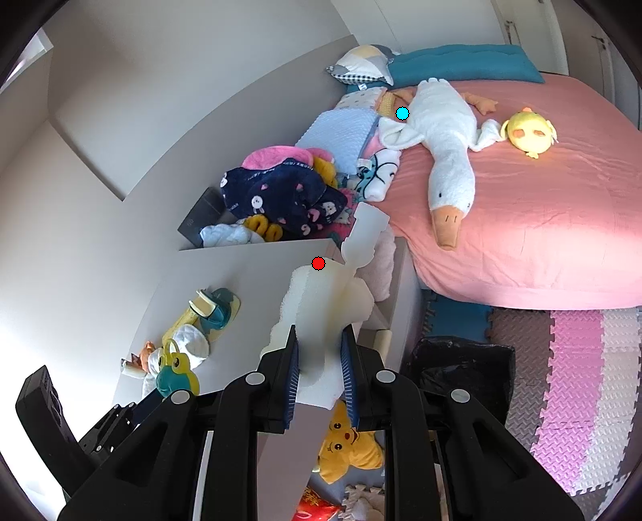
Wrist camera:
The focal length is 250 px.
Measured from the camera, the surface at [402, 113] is 1006 mm away.
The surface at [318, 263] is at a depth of 125 mm.
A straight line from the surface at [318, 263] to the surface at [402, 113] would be 1245 mm long.
